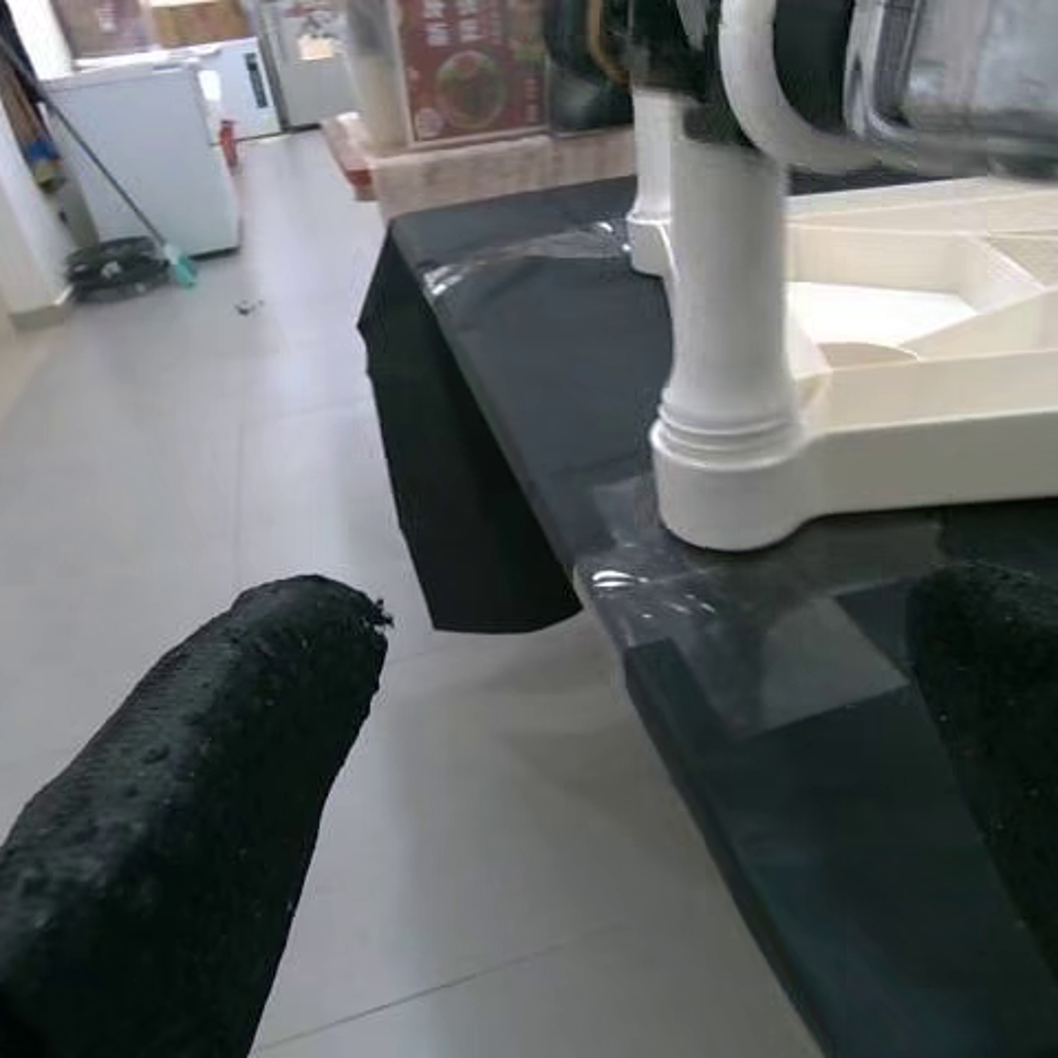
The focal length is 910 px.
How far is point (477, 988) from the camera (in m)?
0.89
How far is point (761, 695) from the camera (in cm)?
24.6
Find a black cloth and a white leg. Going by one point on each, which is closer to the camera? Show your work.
Black cloth: pixel (126, 920), depth ≈ 5.8 cm
White leg: pixel (728, 439), depth ≈ 27.6 cm
Compare the depths: 5.8 < 27.6
Closer: black cloth
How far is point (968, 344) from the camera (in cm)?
35.6
